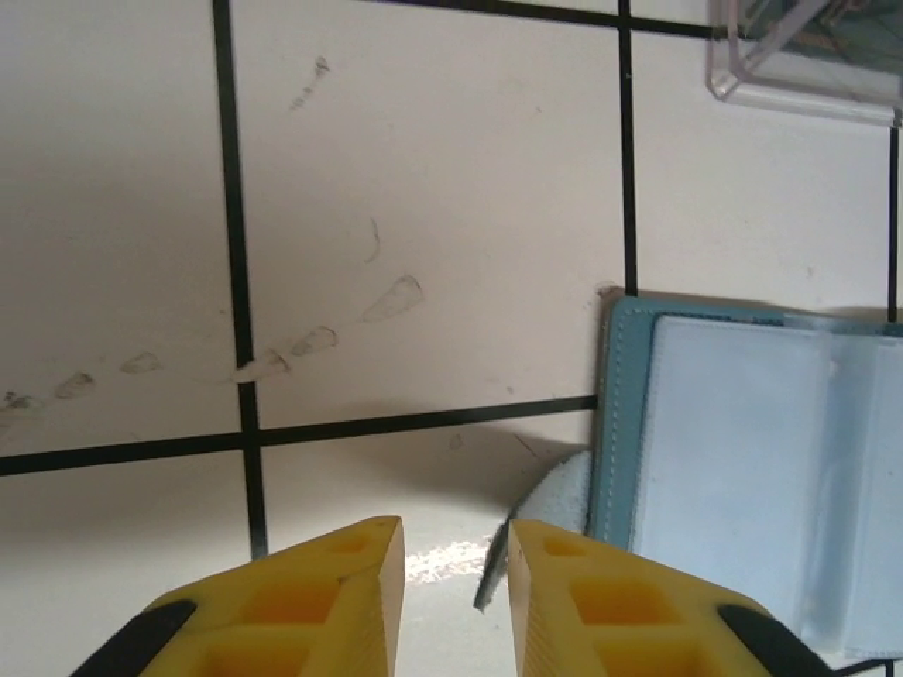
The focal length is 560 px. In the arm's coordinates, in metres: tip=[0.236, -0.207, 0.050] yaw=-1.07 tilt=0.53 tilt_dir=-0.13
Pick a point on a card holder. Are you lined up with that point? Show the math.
Card holder: pixel (748, 466)
Going straight down, the gripper lands at: (396, 477)
Offset right in the picture ≈ 0.101 m
Offset up in the picture ≈ -0.004 m
Picture right, in the arm's axes = (cos(yaw), sin(yaw)) = (cos(-1.07), sin(-1.07)) = (0.480, -0.877)
Picture up, in the arm's axes = (-sin(yaw), cos(yaw)) = (0.877, 0.480)
Move = offset right × picture right + offset up × picture up = 0.101 × (0.480, -0.877) + (-0.004) × (0.877, 0.480) = (0.045, -0.090) m
New position = tip + move = (0.236, -0.207) + (0.045, -0.090) = (0.281, -0.297) m
Length of the move = √(0.045² + (-0.090)²) = 0.101 m
Lined up (within 0.02 m)? 0.101 ≥ 0.02, so no
